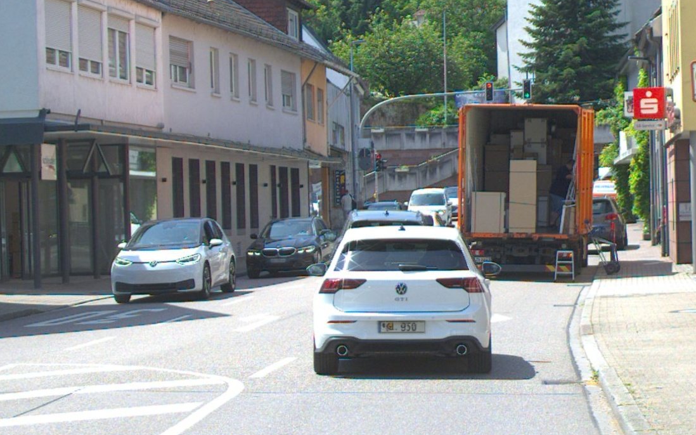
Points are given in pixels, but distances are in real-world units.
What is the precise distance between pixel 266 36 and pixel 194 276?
2576cm

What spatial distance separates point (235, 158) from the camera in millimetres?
63220

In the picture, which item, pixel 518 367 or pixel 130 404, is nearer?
pixel 130 404

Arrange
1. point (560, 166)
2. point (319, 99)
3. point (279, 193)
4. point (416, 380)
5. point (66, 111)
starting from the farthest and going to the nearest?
point (319, 99) → point (279, 193) → point (560, 166) → point (66, 111) → point (416, 380)

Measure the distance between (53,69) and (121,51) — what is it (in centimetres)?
476

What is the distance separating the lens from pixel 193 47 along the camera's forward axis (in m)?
59.5

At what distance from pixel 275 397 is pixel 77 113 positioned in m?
30.3

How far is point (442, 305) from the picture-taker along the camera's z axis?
66.7 feet

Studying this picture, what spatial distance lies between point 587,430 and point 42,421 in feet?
13.4

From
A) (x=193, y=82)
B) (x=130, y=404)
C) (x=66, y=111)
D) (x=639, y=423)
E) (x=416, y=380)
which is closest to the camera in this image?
(x=639, y=423)

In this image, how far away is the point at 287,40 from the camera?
68.4 m

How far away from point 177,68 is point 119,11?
5.03m

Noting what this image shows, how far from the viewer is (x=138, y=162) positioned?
56.8 metres

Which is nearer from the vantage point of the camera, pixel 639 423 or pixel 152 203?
pixel 639 423

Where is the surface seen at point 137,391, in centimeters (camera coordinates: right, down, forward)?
(-184, 151, 1904)

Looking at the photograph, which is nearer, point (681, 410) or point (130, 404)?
point (681, 410)

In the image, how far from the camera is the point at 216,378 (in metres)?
20.5

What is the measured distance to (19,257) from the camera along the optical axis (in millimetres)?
49754

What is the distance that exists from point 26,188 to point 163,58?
6401 millimetres

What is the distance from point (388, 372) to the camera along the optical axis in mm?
21327

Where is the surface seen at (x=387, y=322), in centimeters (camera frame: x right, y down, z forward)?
(37, 98, 2033)

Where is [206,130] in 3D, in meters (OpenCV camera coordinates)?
(-3.87, -2.37, 59.81)

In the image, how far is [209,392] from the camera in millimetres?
19062
